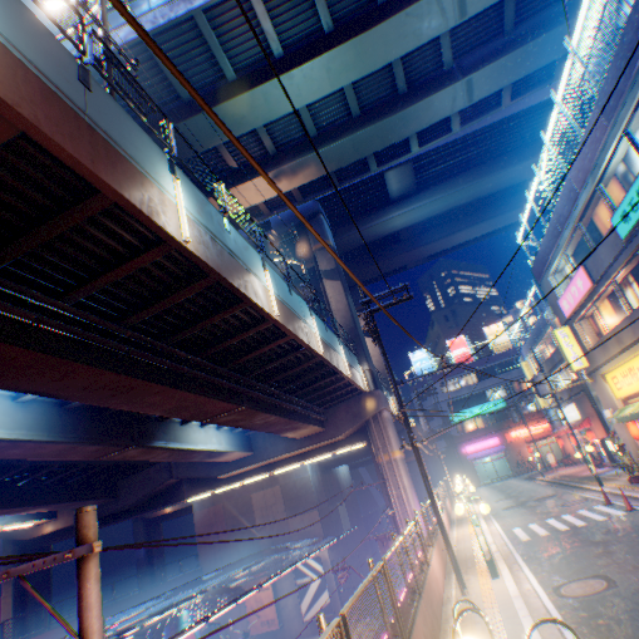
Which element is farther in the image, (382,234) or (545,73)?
(382,234)

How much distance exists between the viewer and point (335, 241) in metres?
36.8

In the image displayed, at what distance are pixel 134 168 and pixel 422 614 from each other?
10495 millimetres

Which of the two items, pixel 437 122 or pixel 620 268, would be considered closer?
pixel 620 268

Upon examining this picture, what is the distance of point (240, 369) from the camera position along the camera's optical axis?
17590 mm

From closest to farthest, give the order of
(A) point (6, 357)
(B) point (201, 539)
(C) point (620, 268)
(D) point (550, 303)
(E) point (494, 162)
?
(A) point (6, 357) → (C) point (620, 268) → (D) point (550, 303) → (E) point (494, 162) → (B) point (201, 539)

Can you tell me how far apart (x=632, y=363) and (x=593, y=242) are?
18.3 ft

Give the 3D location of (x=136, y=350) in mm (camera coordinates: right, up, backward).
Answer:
(-4978, -886, -11257)

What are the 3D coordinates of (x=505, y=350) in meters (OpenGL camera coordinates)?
(26.52, -4.54, -55.58)

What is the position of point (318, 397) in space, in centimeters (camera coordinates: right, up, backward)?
(-2, -497, -2526)

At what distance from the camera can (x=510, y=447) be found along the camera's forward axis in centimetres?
5153

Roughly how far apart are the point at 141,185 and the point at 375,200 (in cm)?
2957

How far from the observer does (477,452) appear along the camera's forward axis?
52804mm

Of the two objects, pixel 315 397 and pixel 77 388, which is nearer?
pixel 77 388

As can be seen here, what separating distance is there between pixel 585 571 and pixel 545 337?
29.4 m

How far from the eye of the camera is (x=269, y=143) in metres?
25.8

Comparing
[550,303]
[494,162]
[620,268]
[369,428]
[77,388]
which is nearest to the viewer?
[77,388]

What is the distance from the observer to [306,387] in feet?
71.8

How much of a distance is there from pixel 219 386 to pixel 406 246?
101 ft

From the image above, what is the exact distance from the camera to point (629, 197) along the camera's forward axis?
42.7 ft

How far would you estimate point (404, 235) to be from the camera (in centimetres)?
4098

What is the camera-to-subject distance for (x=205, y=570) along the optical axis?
36414 millimetres

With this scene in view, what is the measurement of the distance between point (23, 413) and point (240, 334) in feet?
25.1
